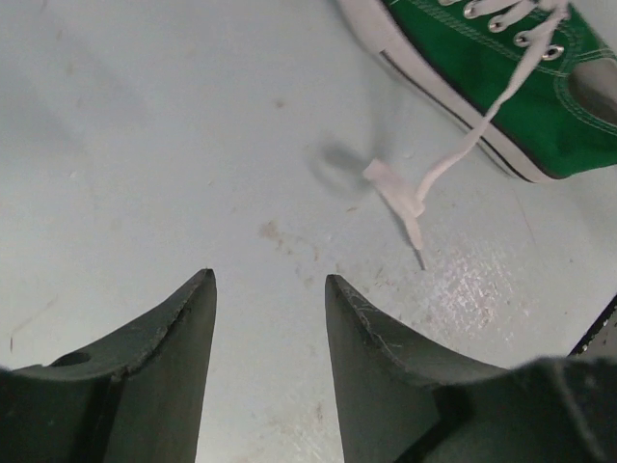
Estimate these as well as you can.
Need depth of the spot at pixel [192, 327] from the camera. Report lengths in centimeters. approx. 10.5 centimeters
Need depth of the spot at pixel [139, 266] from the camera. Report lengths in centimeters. approx. 20.4 centimeters
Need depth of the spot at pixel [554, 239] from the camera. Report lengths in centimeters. approx. 35.7 centimeters
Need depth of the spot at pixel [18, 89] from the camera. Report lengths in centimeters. approx. 17.2 centimeters
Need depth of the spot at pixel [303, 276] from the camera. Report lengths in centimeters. approx. 24.9 centimeters
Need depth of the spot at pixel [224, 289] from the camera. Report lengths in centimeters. approx. 22.6 centimeters
